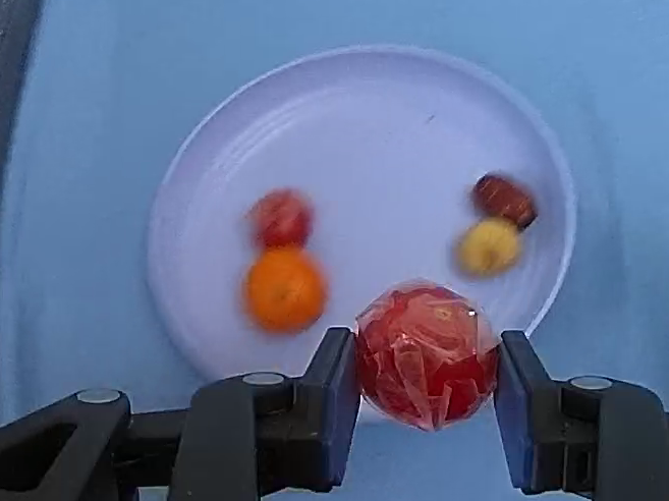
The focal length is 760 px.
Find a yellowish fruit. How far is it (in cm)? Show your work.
Position in the image: (489, 248)
Edge pixels: (457, 247), (521, 247)
Apparent size = 521 − 457 = 64 px
Actual size ≈ 2.9 cm
Distance = focal length × actual size / apparent size = 760 × 2.9 / 64 = 34.4 cm
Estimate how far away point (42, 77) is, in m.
0.432
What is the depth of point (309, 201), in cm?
38.1
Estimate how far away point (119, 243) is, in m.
0.373
